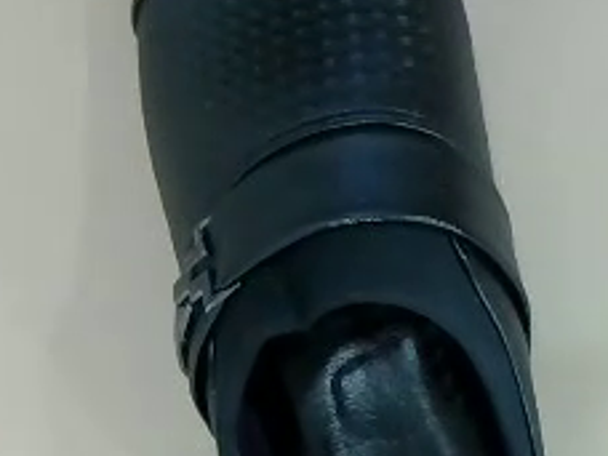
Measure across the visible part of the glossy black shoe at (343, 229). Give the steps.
Physical size ≈ 7.0 cm
Endpoints: (181, 264), (497, 197)
Size in pixels = sqrt((497 - 181)^2 + (264 - 197)^2) = 323 px
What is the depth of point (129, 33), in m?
0.26
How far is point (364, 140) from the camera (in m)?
0.19
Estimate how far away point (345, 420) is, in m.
0.19
